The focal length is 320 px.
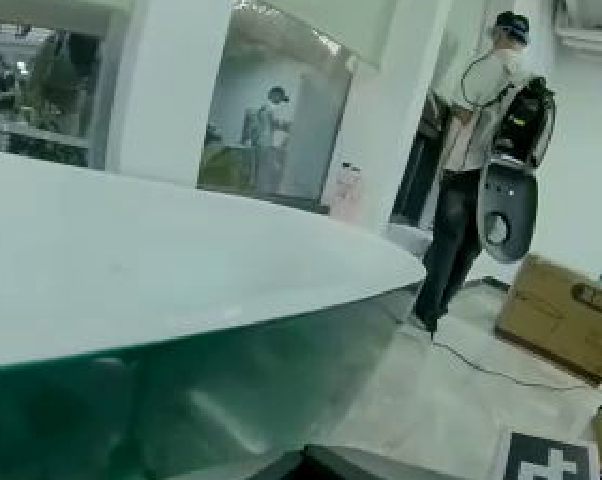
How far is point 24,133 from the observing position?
0.907 m

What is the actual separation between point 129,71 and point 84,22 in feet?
1.705

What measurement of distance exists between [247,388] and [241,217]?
0.667 meters

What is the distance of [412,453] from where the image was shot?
0.745m

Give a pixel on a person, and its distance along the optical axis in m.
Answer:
(453, 213), 1.447 m

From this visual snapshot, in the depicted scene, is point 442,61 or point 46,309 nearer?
point 46,309

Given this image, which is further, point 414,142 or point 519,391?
point 414,142

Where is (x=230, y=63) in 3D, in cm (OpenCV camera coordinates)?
(-26.5, -67.2, 115.9)

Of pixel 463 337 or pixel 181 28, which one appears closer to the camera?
pixel 181 28

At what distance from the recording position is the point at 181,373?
0.519 feet

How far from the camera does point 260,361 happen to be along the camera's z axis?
0.217 meters

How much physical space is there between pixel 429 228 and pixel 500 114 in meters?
0.983

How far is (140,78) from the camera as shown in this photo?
2.165 feet

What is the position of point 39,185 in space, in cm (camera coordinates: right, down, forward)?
(-50.7, -12.0, 53.9)

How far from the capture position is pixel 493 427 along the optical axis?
2.946 ft

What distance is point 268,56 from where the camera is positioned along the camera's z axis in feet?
4.078

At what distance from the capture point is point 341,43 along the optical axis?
1137 millimetres

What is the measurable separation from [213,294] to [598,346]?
1976mm
